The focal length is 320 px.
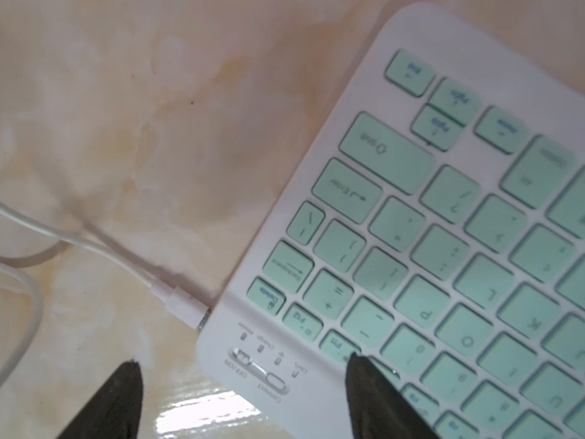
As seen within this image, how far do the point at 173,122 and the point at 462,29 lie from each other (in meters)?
0.11

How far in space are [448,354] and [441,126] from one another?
8.0cm

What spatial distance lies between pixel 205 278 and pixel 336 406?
73mm

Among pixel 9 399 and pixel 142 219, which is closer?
pixel 142 219

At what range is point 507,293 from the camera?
130mm

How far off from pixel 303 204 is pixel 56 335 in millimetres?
133

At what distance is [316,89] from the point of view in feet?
0.39

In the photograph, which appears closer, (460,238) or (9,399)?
(460,238)

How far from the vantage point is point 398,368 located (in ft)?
0.45

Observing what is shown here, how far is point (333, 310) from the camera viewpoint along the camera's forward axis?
0.13m

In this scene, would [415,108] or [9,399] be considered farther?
[9,399]

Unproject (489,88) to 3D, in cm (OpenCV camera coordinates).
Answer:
(6.4, -4.1, 11.6)

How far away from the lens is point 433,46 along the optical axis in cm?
11.4

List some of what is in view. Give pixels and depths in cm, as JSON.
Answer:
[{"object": "wireless keyboard", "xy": [488, 271], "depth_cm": 12.8}]

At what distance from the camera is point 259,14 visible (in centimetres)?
11.4

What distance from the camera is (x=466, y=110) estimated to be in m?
0.12

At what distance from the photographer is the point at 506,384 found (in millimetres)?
137

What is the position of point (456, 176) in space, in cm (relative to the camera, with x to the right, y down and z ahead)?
(5.6, -1.5, 12.2)
